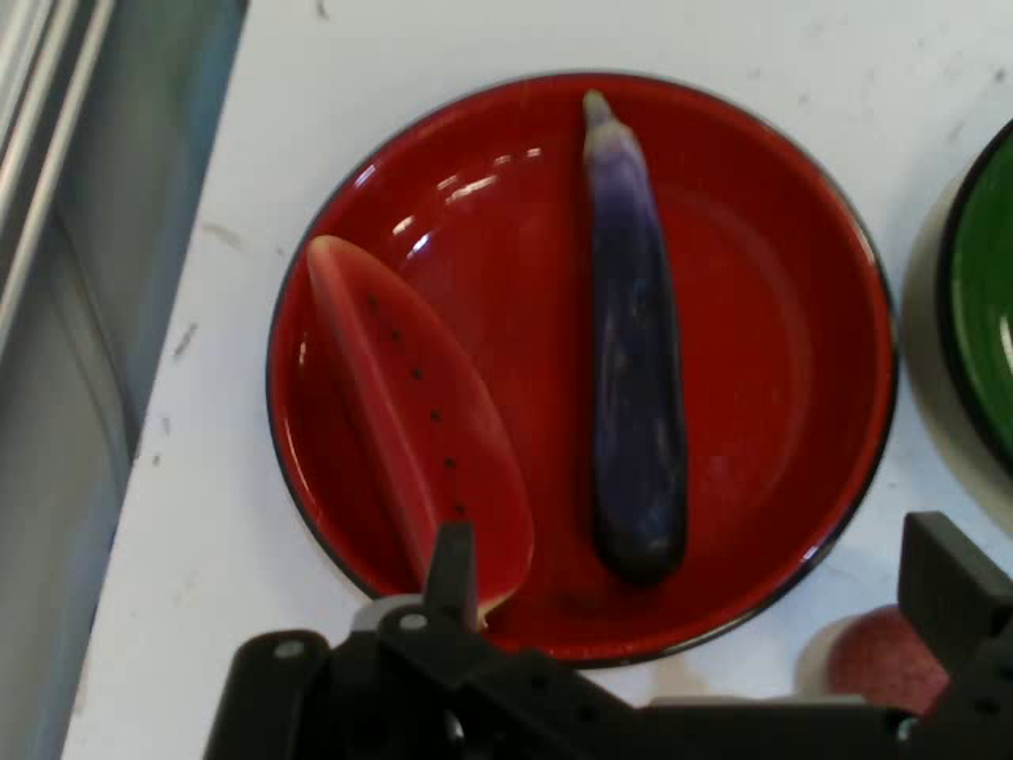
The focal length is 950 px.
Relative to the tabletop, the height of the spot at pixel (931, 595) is 210 millimeters.
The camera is 380 millimeters above the tabletop.
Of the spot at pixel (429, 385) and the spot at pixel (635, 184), the spot at pixel (429, 385) is higher.
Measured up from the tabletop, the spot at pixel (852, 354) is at 24 millimeters.
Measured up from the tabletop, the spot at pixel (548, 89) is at 37 millimeters.
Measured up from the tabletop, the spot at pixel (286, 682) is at 267 millimeters.
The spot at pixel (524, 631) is 25 millimeters above the tabletop.
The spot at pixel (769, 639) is 0 millimeters above the tabletop.
